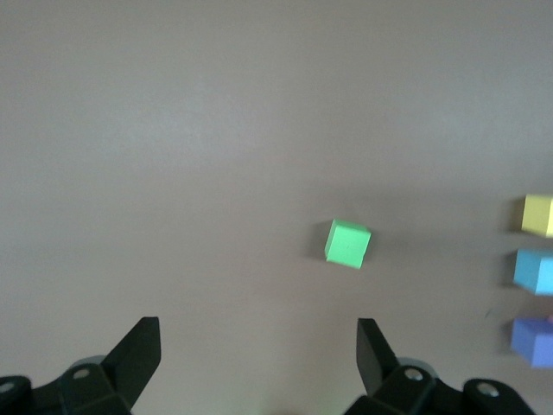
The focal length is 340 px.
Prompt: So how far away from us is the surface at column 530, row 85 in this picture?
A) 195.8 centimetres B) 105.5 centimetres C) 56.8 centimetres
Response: C)

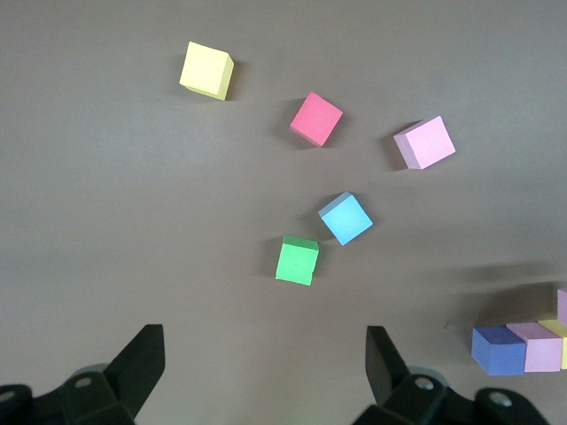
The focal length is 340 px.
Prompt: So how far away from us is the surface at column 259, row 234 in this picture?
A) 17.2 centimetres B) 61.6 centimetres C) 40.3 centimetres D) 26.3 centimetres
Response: B)

